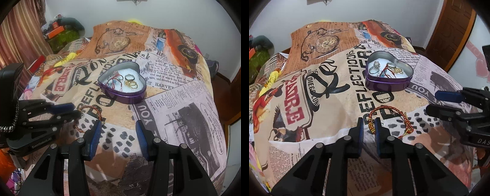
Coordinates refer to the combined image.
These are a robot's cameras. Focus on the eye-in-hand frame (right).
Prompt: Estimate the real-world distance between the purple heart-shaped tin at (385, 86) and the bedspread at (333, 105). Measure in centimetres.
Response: approx. 9.2 centimetres

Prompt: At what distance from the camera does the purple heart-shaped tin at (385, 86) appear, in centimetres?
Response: approx. 15.9 centimetres

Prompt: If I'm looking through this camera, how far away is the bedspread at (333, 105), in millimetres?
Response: approx. 134 millimetres

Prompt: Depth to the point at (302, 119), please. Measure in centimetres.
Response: approx. 13.0 centimetres

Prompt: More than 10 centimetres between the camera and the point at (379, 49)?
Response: yes

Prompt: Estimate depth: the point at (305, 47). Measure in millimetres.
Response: approx. 324 millimetres

